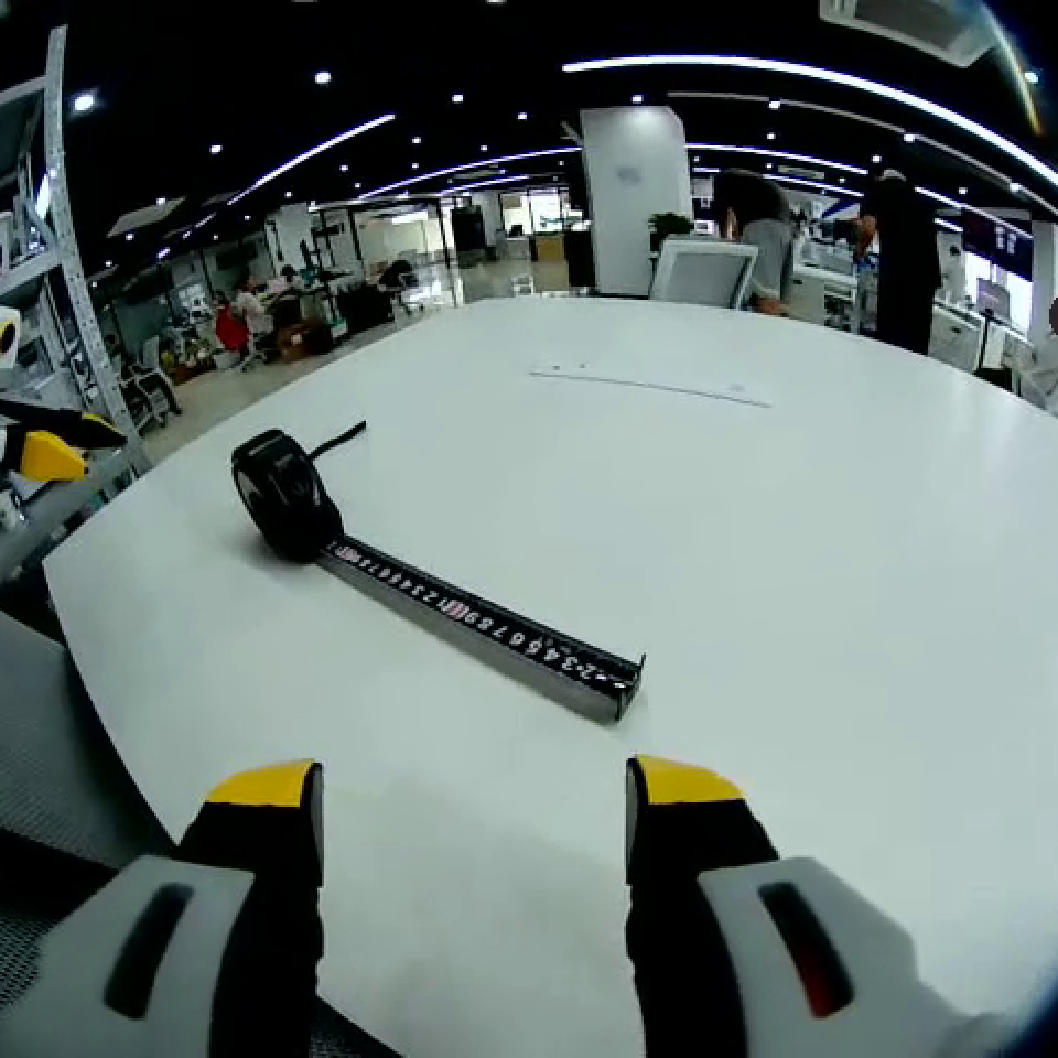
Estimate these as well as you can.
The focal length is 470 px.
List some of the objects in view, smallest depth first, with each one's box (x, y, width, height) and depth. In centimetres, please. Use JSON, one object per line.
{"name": "black tape measure", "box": [231, 430, 413, 291], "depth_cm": 29.5}
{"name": "white office chair", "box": [650, 238, 106, 71], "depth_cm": 96.8}
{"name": "green potted plant", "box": [648, 212, 44, 41], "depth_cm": 284.7}

